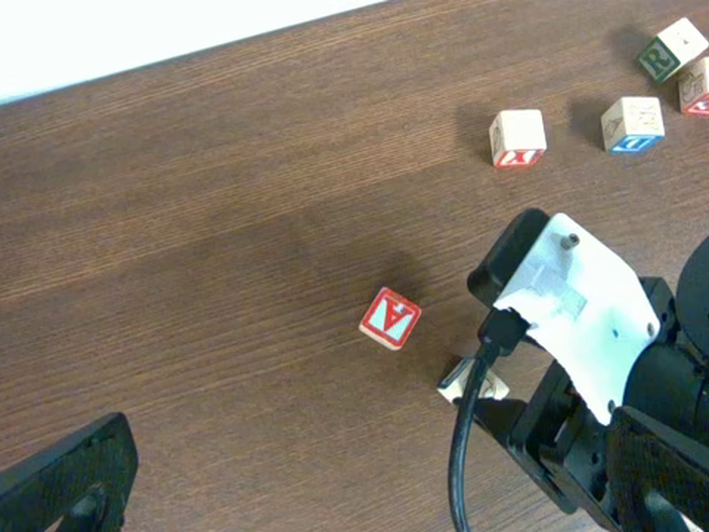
If the block at pixel [517, 135] were packed so it is in the same image column as the blue-edged end cube at pixel [632, 124], would that mean pushing it left?
a: yes
b: no

b

To slide the blue-edged end cube at pixel [632, 124] away from the centre of the photo, which side of it should I push, right or left?
a: right
b: left

b

Turning the photo 90 degrees so its left edge becomes the bottom, would the block at pixel [517, 135] be below or above the gripper?
a: above
b: below

a

